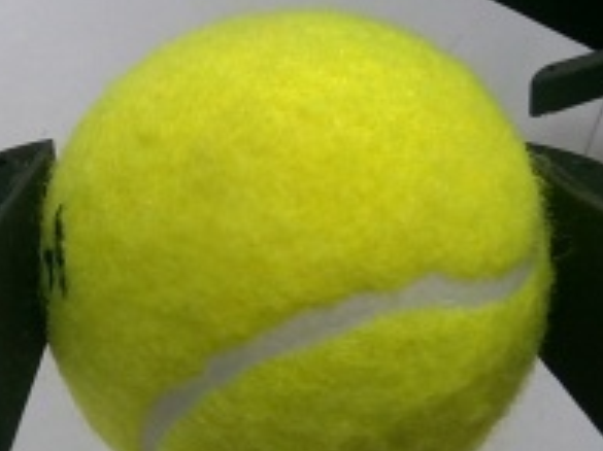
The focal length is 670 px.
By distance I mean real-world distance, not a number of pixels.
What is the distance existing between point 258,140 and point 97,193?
1.7 centimetres

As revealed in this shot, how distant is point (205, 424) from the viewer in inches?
2.45

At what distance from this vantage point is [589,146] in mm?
389

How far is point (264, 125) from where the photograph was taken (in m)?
0.061

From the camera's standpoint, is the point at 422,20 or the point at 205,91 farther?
the point at 422,20

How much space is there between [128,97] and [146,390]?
0.029 meters

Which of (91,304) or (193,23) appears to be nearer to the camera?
(91,304)

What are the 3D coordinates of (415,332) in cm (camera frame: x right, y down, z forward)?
(1.0, 1.0, 6.1)

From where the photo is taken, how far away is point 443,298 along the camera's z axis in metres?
0.062

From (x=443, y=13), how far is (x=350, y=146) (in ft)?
1.333

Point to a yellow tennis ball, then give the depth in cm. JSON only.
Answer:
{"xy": [295, 257], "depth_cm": 5.8}

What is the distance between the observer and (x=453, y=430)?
0.221ft

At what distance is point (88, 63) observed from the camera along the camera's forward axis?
1.012 ft

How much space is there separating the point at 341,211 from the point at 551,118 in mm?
370

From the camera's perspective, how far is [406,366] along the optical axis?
2.41 inches

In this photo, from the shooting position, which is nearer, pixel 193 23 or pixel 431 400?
pixel 431 400

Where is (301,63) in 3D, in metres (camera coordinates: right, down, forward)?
(0.000, -0.016, 0.066)

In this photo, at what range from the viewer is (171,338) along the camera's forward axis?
2.37 inches
